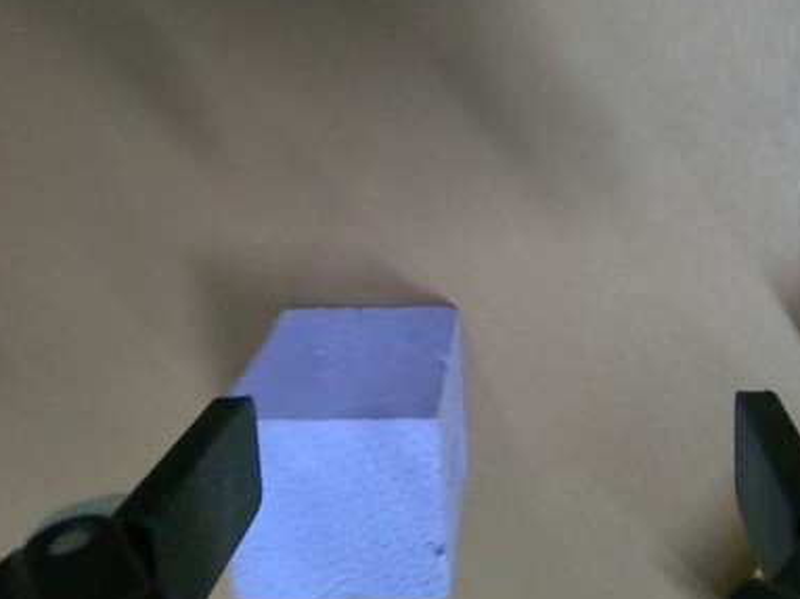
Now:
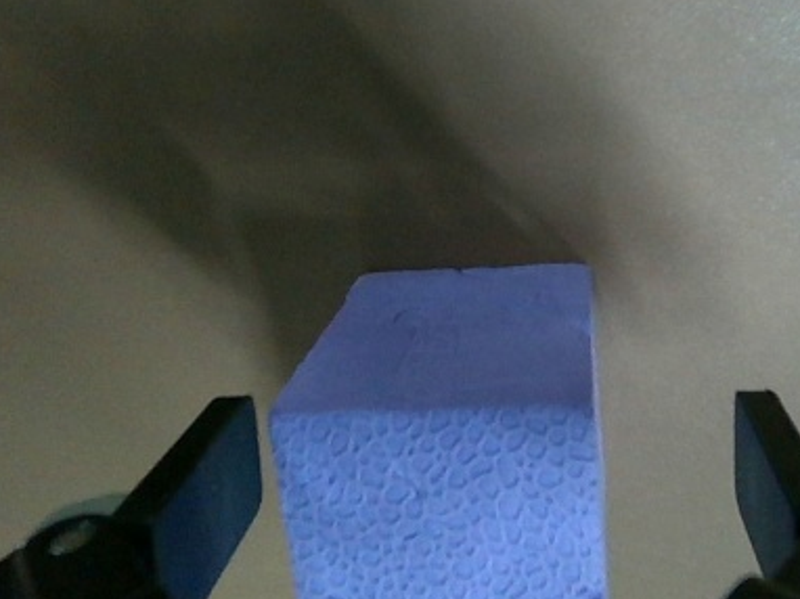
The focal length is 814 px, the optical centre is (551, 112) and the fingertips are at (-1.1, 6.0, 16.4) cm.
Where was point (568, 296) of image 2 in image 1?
[437, 333]
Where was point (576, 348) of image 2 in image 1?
[430, 377]
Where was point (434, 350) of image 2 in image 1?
[333, 374]
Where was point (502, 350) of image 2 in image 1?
[378, 377]
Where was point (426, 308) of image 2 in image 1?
[331, 340]
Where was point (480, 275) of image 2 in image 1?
[374, 314]
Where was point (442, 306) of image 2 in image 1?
[343, 339]
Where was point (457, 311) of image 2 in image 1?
[353, 342]
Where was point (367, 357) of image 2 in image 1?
[285, 377]
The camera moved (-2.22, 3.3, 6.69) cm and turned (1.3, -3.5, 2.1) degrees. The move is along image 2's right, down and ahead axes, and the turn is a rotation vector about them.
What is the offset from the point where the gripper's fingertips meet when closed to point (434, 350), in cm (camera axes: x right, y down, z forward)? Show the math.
Match in image 1: (333, 374)
Lens distortion: small
With the camera's turn undone = (333, 374) rotated by (-1.3, 3.5, -2.1) degrees = (394, 398)
Shift in y = 398 - 350 = 48 px
Pixels from centre = 398 - 112 = 286 px
Depth = (focal length · move down - pixels from centre · move ahead) / shift = (814 · 3.3 - 286 · 6.69) / 48 = (2686.2 - 1913.34) / 48 = 772.86 / 48 = 16.1 cm
Right of the camera = (x - centre x) · depth / focal length = (434 - 551) · 16.1 / 814 = -2.3 cm
Down from the camera = (y - centre y) · depth / focal length = (350 - 112) · 16.1 / 814 = 4.7 cm
Offset = (right, down, depth) - fingertips = (-2.3, 4.7, 16.1) - (-1.1, 6.0, 16.4) = (-1.2, -1.3, -0.3) cm
Is that point where the fingertips would close? maybe
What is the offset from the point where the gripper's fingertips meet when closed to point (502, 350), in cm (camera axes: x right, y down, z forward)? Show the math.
Match in image 1: (378, 377)
Lens distortion: small
With the camera's turn undone = (378, 377) rotated by (-1.3, 3.5, -2.1) degrees = (438, 400)
Shift in x = 438 - 502 = -64 px
Pixels from centre = 438 - 551 = -113 px
Depth = (focal length · move right - pixels from centre · move ahead) / shift = (814 · (-2.22) - (-113) · 6.69) / (-64) = (-1807.08 - (-755.97)) / (-64) = -1051.11 / (-64) = 16.4 cm
Right of the camera = (x - centre x) · depth / focal length = (502 - 551) · 16.4 / 814 = -1.0 cm
Down from the camera = (y - centre y) · depth / focal length = (350 - 112) · 16.4 / 814 = 4.8 cm
Offset = (right, down, depth) - fingertips = (-1.0, 4.8, 16.4) - (-1.1, 6.0, 16.4) = (0.1, -1.2, 0.0) cm
Is that point where the fingertips would close? maybe
